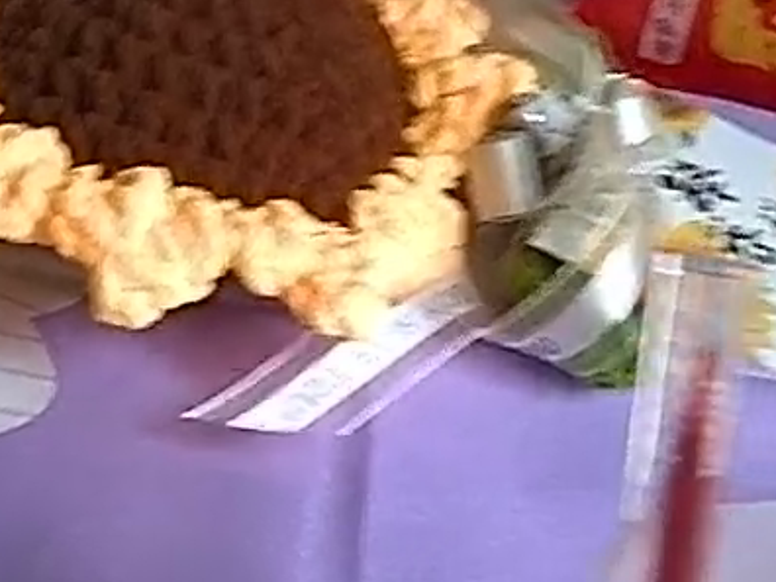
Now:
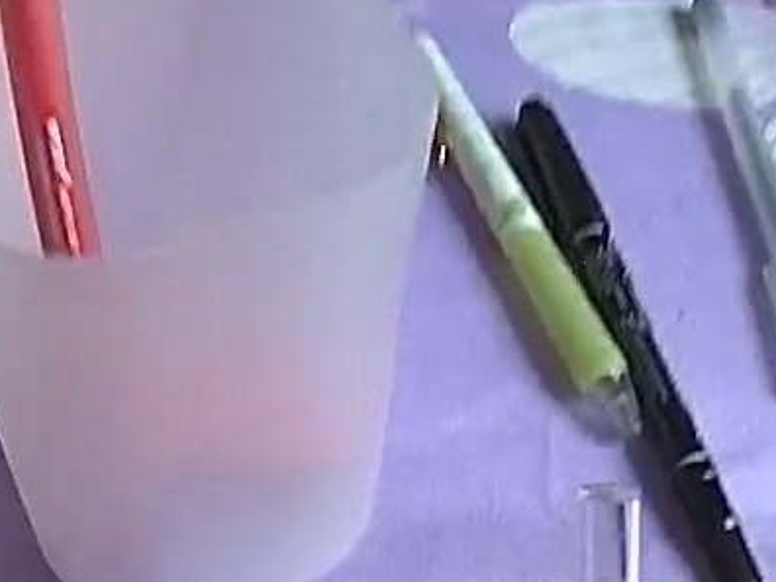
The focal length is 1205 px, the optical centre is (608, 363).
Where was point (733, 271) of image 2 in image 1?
out of view
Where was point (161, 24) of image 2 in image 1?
out of view
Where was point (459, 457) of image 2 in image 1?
out of view
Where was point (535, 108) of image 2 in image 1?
out of view
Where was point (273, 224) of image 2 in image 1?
out of view
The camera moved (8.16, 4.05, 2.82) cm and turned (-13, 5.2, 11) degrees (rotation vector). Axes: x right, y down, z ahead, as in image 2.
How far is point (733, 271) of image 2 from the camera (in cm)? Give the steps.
In image 1: out of view, so can't triangulate
Depth ~ 28.7 cm
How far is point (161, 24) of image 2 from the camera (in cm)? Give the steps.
In image 1: out of view, so can't triangulate
Depth ~ 17.1 cm
